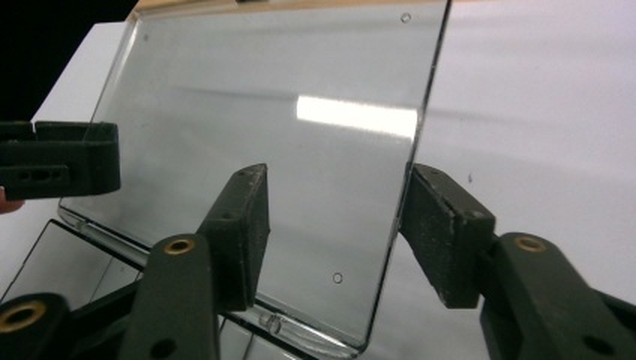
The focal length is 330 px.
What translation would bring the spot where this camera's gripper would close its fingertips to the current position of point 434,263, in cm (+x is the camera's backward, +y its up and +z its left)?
(3.3, -1.4, -2.0)

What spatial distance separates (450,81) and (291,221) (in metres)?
0.11

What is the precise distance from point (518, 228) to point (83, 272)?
250mm

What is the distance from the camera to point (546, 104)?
14.2cm

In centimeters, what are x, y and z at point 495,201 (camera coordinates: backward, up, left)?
(-13.4, -0.9, -7.3)

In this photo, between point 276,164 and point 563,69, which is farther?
point 276,164

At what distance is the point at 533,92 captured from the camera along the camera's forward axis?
146 millimetres

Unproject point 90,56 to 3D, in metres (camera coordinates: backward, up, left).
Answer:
(-0.355, 0.135, 0.249)

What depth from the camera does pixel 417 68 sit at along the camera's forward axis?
17.6cm

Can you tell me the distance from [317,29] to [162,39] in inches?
6.56

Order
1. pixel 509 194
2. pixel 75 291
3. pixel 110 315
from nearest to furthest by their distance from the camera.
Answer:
pixel 110 315 → pixel 509 194 → pixel 75 291

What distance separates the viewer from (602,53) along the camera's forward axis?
0.14 m

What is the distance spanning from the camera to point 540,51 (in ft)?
0.50

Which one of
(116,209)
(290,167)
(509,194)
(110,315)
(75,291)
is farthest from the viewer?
(116,209)

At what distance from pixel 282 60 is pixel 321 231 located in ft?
0.41

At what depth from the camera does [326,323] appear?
14.2 centimetres

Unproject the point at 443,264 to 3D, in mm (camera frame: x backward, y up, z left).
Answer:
(-74, -19, -29)

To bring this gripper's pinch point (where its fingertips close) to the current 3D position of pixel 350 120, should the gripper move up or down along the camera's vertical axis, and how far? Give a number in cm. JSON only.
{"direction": "up", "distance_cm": 3.9}

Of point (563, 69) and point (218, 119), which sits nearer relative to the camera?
point (563, 69)

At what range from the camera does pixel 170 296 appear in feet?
0.17

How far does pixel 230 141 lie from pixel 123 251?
97mm

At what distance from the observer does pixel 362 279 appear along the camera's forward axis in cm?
14.3

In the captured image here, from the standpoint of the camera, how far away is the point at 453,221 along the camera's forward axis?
0.07m

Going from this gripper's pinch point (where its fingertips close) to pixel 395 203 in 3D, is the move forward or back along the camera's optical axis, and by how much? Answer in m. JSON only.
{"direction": "forward", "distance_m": 0.035}

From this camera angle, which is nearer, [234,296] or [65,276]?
[234,296]

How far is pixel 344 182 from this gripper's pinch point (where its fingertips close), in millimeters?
54
